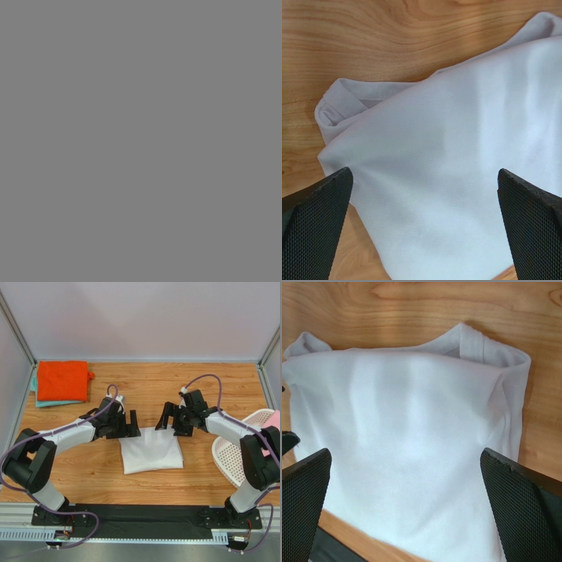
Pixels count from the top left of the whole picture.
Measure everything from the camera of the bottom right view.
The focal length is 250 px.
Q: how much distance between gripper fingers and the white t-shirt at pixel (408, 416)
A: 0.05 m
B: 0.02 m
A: A
